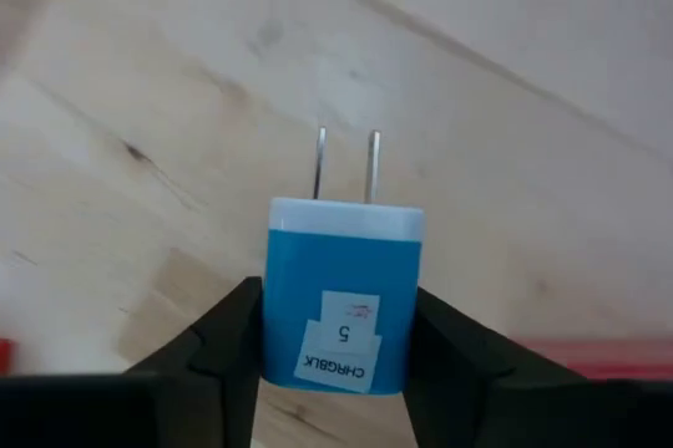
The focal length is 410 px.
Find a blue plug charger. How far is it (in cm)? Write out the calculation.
Position in the image: (344, 244)
Endpoints: (268, 255), (419, 266)
Size in pixels = √((419 − 268)² + (266 − 255)²) = 151 px
Real size ≈ 3.0 cm
Depth = focal length × real size / size in pixels = 410 × 3.0 / 151 = 8.1 cm
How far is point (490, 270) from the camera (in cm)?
11.9
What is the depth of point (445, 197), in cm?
12.0
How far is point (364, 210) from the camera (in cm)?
7.8
